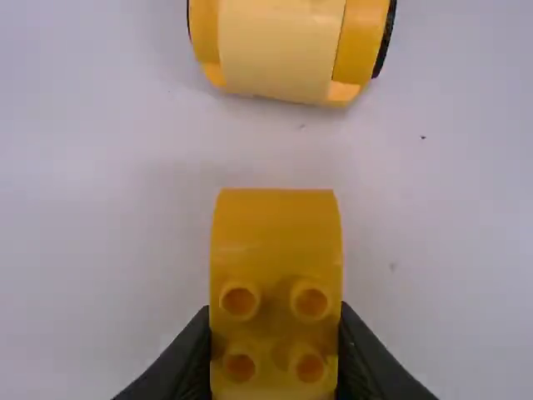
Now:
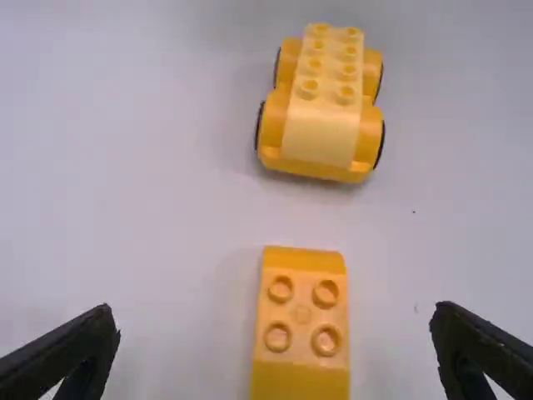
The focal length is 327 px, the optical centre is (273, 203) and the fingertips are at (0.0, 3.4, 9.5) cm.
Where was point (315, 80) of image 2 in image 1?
out of view
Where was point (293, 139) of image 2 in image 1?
[234, 55]
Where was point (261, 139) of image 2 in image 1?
[195, 50]
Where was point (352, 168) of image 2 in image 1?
[333, 96]
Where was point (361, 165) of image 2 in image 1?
[347, 89]
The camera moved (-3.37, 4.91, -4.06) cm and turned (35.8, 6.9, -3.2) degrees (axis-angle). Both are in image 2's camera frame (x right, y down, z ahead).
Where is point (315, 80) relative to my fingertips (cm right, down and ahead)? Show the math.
Same point in image 1: out of view, so can't triangulate
Estimated depth ≈ 15.2 cm
Right of the camera = (x − centre x) × depth ÷ focal length = (315 − 273) × 15.2 ÷ 327 = 2.0 cm
Down from the camera = (y − centre y) × depth ÷ focal length = (80 − 203) × 15.2 ÷ 327 = -5.7 cm
Offset = (right, down, depth) − fingertips = (2.0, -5.7, 15.2) − (0.0, 3.4, 9.5) = (2.0, -9.1, 5.7) cm
Would the fingertips close on that exact spot? no
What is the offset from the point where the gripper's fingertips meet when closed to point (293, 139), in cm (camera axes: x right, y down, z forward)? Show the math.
Same point in image 1: (234, 55)
Lens distortion: small
Corrected for the turn = (234, 55) rotated by (-35.8, -6.9, 3.2) degrees = (199, 266)
Parallax in y = 266 − 139 = 127 px
Pixels from centre = 266 − 203 = 63 px
Depth = (focal length × move down − pixels from centre × move ahead) ÷ parallax = (327 × 4.91 − 63 × (-4.06)) ÷ 127 = (1605.57 − (-255.78)) ÷ 127 = 1861.35 ÷ 127 = 14.7 cm
Right of the camera = (x − centre x) × depth ÷ focal length = (293 − 273) × 14.7 ÷ 327 = 0.9 cm
Down from the camera = (y − centre y) × depth ÷ focal length = (139 − 203) × 14.7 ÷ 327 = -2.9 cm
Offset = (right, down, depth) − fingertips = (0.9, -2.9, 14.7) − (0.0, 3.4, 9.5) = (0.9, -6.3, 5.2) cm
Would the fingertips close on that exact spot? no
